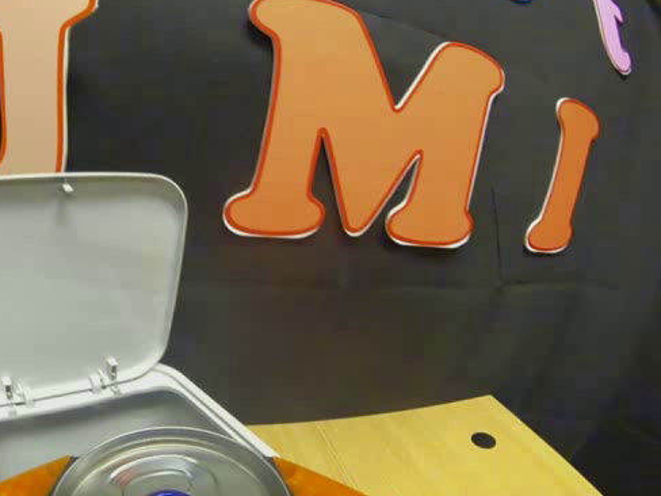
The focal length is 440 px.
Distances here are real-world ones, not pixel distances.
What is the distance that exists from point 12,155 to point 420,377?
75.3 centimetres

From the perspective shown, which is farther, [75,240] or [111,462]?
[75,240]

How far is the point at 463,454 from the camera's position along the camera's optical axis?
2.317 feet

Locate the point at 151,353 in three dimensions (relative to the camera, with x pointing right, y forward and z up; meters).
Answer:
(-0.163, 0.367, -0.112)

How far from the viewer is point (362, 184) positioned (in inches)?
20.67

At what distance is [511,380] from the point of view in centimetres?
93.2

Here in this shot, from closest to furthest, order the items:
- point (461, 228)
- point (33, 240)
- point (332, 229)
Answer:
point (33, 240) < point (332, 229) < point (461, 228)

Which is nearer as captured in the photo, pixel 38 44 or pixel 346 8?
pixel 38 44

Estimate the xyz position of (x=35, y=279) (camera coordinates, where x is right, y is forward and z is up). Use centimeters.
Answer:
(-21.0, 26.0, -2.5)

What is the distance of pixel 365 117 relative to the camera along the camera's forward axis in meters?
0.489

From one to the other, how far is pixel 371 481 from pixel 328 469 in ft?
0.254

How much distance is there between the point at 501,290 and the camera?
752 mm

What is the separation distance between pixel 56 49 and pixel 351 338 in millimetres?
578

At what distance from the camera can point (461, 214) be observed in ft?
2.008

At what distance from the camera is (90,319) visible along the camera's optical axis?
0.307 metres

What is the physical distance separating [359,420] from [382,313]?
10.92 inches

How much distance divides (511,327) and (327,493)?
81.1 cm

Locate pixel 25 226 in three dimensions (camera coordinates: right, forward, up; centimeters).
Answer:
(-20.4, 24.1, 1.9)

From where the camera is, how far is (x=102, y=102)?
370 millimetres

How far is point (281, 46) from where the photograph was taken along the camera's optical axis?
0.420 meters

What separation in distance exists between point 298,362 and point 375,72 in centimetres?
46.5

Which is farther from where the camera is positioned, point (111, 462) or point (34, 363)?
point (34, 363)

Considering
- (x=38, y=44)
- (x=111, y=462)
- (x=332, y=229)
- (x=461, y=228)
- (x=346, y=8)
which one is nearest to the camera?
(x=111, y=462)
